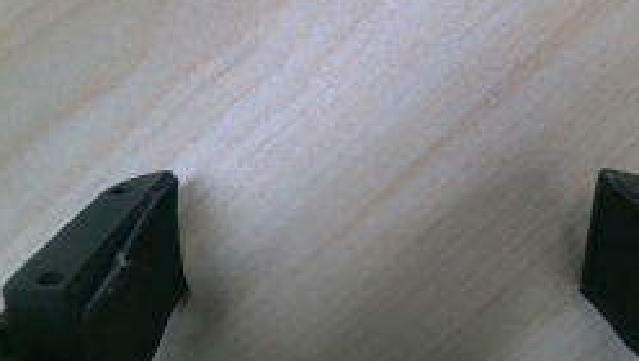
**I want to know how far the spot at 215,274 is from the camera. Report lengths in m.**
0.105 meters.

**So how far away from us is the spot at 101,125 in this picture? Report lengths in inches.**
4.2 inches.

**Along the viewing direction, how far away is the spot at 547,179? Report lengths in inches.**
4.1 inches.

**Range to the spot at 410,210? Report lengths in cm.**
10.5 centimeters.

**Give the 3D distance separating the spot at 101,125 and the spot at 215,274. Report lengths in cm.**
3.6 centimeters.

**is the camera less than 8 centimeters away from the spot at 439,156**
No.

